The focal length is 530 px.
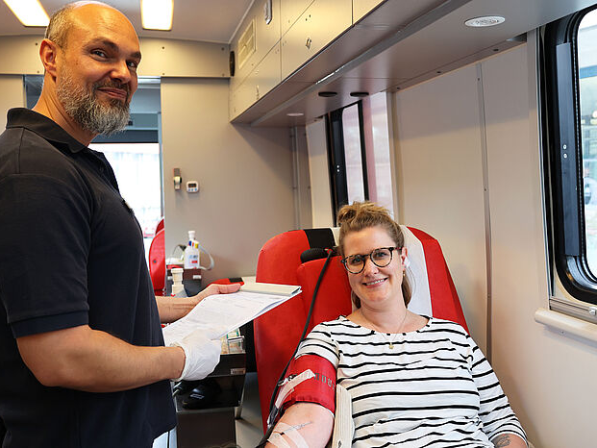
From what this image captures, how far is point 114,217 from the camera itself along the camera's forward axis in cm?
113

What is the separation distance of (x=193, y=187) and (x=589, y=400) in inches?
133

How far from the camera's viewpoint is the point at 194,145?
4565 millimetres

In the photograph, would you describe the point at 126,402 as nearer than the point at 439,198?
Yes

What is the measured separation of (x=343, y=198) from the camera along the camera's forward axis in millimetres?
4088

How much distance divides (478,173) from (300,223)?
2394 mm

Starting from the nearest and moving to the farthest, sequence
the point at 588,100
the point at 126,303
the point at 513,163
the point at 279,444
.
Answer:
the point at 126,303 → the point at 279,444 → the point at 588,100 → the point at 513,163

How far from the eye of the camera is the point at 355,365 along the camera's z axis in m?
1.93

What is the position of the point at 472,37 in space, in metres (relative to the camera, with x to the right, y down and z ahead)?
(0.66, -0.71, 2.04)

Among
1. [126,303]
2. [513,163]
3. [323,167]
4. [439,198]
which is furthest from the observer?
[323,167]

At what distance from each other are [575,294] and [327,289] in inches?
38.3

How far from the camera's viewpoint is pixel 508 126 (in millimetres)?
2314

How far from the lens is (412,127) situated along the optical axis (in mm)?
3028

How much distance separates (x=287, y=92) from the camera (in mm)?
3213

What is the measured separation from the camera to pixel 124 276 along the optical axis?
1144mm

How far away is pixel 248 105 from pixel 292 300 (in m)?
1.91

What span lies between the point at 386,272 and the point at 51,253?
1372mm

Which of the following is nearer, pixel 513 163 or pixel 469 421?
pixel 469 421

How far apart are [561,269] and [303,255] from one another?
41.6 inches

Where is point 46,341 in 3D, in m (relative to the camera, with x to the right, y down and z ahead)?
(-0.45, 0.21, 0.96)

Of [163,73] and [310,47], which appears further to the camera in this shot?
[163,73]

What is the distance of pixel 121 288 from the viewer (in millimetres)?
1141

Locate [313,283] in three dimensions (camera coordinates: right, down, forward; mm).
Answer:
(67, 258, 2329)
